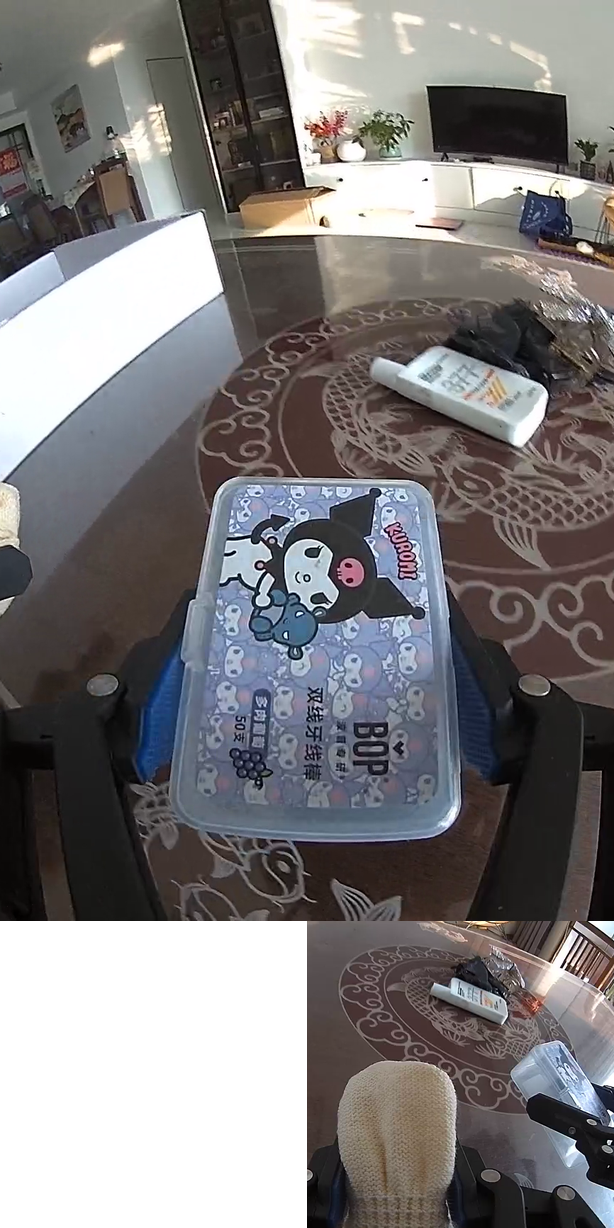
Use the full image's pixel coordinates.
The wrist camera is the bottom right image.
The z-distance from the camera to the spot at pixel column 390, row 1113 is 9 centimeters.
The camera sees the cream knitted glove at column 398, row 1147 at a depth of 8 centimeters.
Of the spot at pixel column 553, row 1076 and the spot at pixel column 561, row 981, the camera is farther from the spot at pixel column 561, row 981.
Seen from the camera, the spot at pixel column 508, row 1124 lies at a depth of 24 centimeters.
